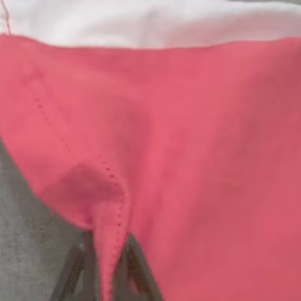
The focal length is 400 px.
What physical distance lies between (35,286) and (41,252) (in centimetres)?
1.1

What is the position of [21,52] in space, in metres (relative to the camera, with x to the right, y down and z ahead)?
(-0.041, -0.031, 0.127)

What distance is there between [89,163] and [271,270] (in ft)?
0.249

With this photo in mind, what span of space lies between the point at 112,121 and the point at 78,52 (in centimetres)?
3.6

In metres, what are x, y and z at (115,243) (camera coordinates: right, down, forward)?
(-0.008, 0.022, 0.091)

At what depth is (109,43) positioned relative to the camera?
15.2 cm

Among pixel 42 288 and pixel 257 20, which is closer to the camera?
pixel 42 288

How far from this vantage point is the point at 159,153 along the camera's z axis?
13.8cm

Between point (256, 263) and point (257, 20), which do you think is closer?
point (256, 263)

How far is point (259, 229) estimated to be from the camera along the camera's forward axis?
0.144m

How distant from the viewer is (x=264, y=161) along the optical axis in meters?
0.158

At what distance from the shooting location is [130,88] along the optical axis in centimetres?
14.6

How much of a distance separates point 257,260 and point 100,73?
84mm

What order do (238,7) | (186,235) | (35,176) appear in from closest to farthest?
1. (35,176)
2. (186,235)
3. (238,7)

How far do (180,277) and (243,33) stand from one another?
0.107 metres

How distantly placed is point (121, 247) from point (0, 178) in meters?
0.057

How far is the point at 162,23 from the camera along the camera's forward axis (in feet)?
0.535

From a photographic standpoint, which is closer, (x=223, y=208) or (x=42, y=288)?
(x=42, y=288)

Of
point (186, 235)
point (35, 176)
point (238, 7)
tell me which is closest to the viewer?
point (35, 176)

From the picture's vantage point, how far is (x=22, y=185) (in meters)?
0.128

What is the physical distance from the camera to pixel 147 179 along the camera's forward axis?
0.130 metres

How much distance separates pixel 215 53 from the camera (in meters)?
0.170

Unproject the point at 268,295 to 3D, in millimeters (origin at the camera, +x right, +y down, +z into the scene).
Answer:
(39, 48, 129)
